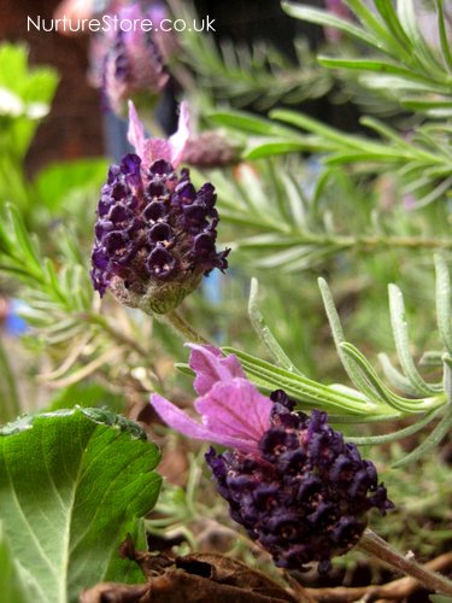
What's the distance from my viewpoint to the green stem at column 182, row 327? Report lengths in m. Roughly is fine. 0.15
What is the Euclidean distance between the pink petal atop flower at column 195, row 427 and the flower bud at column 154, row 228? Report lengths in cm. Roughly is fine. 3
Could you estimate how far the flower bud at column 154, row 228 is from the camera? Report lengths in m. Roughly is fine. 0.15
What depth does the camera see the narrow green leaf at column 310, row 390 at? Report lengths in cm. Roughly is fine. 15
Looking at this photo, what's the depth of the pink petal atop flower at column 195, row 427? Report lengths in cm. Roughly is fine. 13
